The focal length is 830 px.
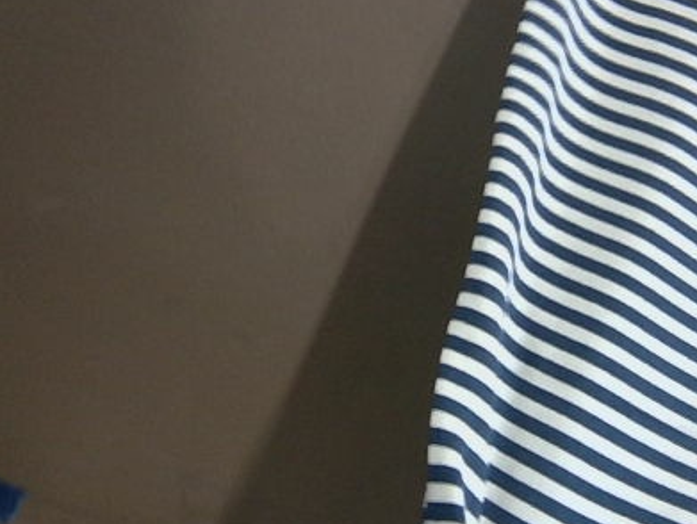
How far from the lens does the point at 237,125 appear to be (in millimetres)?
228

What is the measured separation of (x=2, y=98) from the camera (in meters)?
0.230

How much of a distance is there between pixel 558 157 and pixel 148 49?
0.388 feet

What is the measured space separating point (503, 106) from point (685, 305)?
2.91 inches

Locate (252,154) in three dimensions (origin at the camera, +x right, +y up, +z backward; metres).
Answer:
(-0.026, 0.030, -0.227)

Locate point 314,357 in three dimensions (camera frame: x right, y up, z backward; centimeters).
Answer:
(-0.9, -2.6, -22.5)

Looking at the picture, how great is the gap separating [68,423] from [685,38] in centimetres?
20.2

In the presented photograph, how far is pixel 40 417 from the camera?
0.226 meters

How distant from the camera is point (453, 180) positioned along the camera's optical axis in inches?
8.85

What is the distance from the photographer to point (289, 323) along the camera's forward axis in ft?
0.739

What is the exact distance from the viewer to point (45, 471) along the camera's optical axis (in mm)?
225

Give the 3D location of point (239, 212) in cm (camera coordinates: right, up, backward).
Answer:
(-3.0, 1.3, -22.7)

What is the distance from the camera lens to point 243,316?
0.226 metres

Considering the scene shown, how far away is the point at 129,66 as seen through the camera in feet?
0.751

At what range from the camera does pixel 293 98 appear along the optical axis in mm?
227

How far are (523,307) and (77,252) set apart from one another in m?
0.121

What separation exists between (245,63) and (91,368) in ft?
0.303

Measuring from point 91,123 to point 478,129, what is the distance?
106 mm
